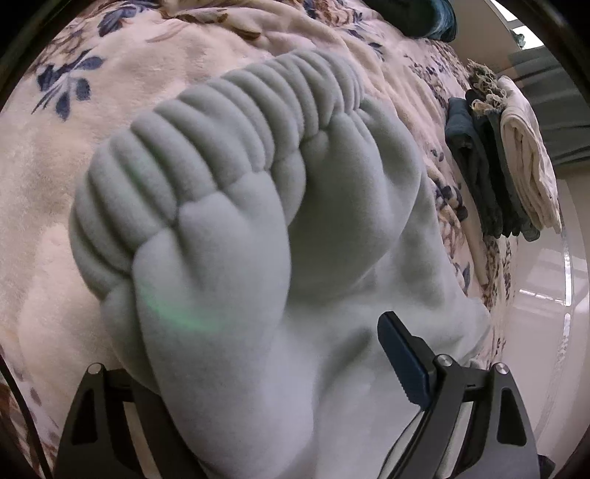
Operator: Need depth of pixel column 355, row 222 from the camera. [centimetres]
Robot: About 8.7 cm.
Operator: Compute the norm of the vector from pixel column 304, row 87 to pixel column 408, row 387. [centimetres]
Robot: About 12.5 cm.
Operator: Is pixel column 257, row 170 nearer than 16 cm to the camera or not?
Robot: Yes.
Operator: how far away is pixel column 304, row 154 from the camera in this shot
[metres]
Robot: About 0.084 m.
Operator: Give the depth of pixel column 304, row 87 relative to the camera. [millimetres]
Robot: About 69 mm.
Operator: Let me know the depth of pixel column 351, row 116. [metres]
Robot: About 0.087 m.
